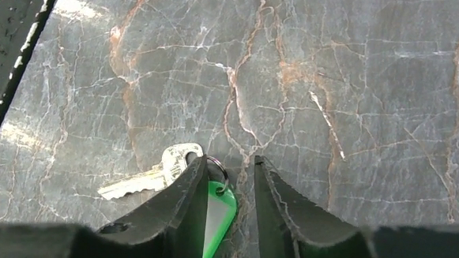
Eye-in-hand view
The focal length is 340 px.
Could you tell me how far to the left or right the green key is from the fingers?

left by 0.3 cm

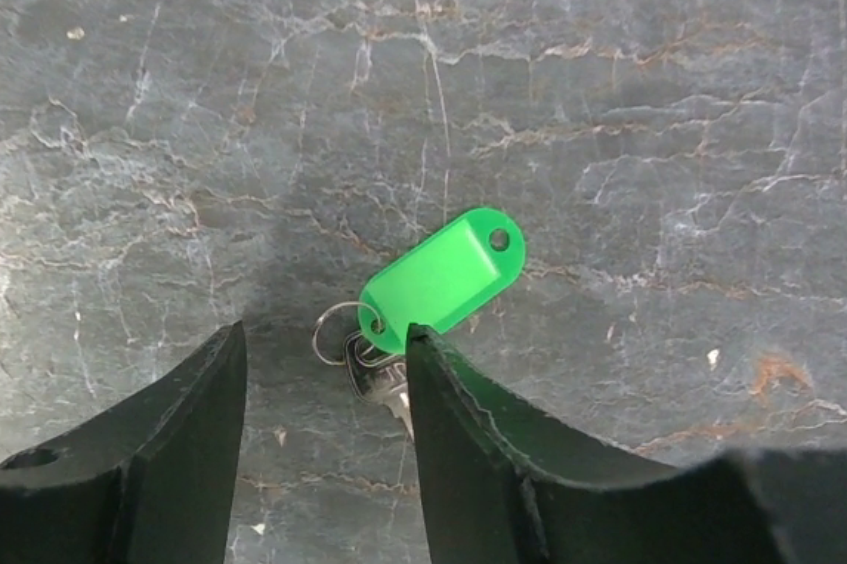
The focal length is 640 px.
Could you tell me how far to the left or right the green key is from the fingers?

right by 3.1 cm

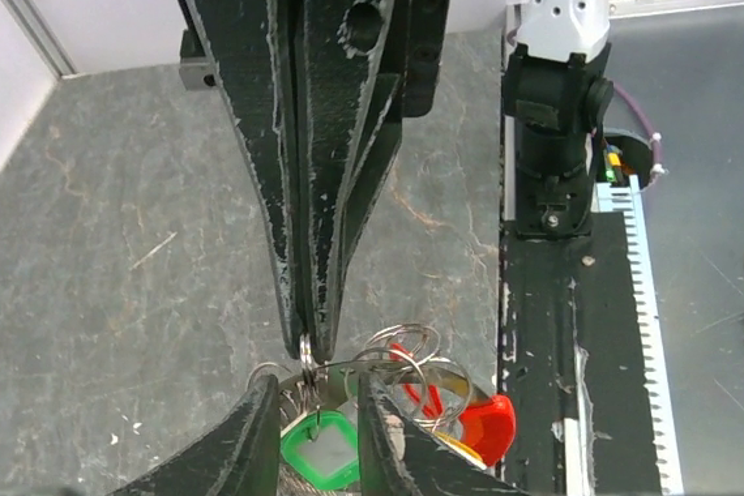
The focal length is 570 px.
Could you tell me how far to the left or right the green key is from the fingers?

right by 0.1 cm

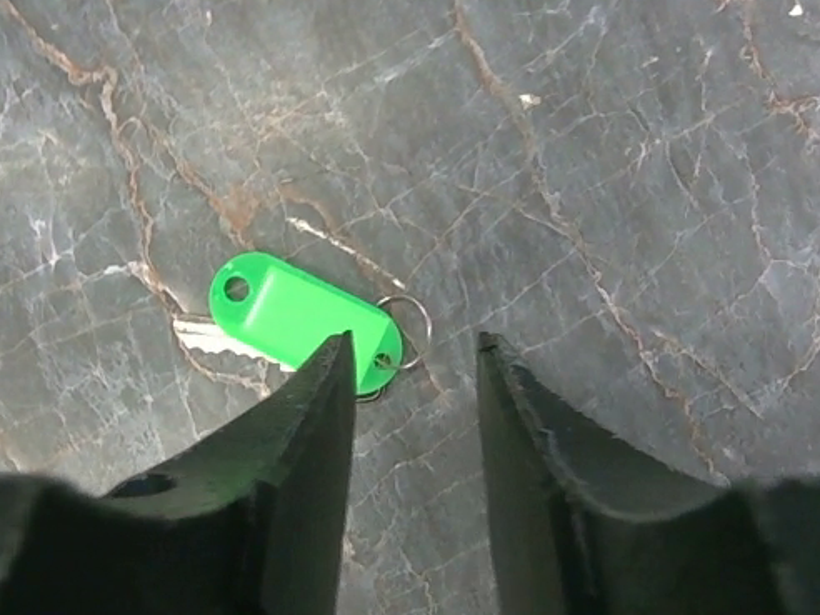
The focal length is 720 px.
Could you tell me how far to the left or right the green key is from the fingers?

left by 3.2 cm

